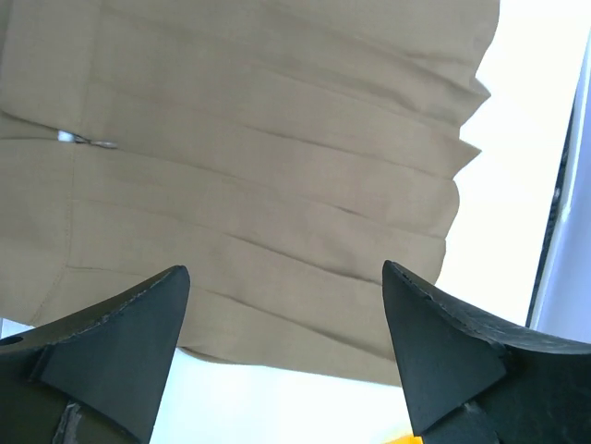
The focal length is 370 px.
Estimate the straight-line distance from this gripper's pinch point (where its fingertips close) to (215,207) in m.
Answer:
0.153

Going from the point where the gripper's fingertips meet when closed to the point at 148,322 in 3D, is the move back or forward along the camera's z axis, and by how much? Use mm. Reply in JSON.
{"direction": "back", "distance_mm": 41}

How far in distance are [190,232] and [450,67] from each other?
0.338m

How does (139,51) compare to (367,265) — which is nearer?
(139,51)

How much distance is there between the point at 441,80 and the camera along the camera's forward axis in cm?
40.4

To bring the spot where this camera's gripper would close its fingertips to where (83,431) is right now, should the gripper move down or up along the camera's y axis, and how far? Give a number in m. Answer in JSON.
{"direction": "down", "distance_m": 0.025}

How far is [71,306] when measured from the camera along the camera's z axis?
24.3 centimetres

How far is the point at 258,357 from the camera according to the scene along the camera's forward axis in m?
0.327

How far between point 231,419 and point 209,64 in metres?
0.296

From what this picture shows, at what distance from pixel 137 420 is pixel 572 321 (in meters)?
0.717

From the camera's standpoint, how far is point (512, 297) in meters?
0.568

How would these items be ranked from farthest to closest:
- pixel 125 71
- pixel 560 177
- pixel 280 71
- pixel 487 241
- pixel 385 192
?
pixel 560 177
pixel 487 241
pixel 385 192
pixel 280 71
pixel 125 71

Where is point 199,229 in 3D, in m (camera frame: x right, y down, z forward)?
(-0.076, 0.004, 0.283)

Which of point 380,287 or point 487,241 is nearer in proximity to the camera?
point 380,287

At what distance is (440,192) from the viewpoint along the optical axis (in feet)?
1.413

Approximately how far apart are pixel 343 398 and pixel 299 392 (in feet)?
0.208

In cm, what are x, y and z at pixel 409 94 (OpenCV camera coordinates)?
(11.7, -13.5, 37.9)

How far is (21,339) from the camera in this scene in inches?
3.00

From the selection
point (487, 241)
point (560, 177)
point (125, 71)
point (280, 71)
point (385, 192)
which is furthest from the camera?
point (560, 177)

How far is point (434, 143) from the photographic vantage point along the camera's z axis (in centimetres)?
41.2

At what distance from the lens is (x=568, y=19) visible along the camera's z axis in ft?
1.759

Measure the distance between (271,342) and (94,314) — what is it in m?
0.256

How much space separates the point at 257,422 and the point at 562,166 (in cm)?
62.9

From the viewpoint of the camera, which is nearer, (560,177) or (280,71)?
(280,71)

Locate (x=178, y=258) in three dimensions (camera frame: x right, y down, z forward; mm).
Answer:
(-90, 26, 278)

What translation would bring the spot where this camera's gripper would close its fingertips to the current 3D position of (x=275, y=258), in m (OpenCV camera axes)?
(-0.014, 0.010, 0.173)

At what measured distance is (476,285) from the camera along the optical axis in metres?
0.504
